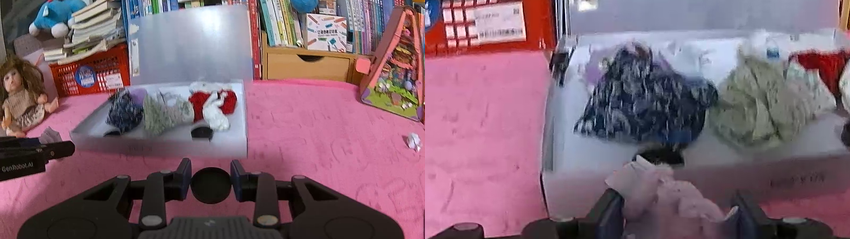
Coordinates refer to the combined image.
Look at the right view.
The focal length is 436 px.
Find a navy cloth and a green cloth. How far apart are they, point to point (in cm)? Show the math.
Navy cloth: pixel (644, 100), depth ≈ 29.8 cm
Green cloth: pixel (766, 106), depth ≈ 29.3 cm
Gap in the image plane ≈ 8.3 cm
Depth gap = 29.8 − 29.3 = 0.5 cm
Distance = √(gap in the image plane² + depth gap²) = √(8.3² + 0.5²) = 8.3 cm
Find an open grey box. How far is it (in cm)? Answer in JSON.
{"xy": [795, 181], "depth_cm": 25.3}
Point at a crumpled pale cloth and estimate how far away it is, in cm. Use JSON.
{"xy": [665, 202], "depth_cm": 13.6}
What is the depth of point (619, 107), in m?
0.302
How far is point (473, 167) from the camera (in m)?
0.281
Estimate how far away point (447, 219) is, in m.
0.233
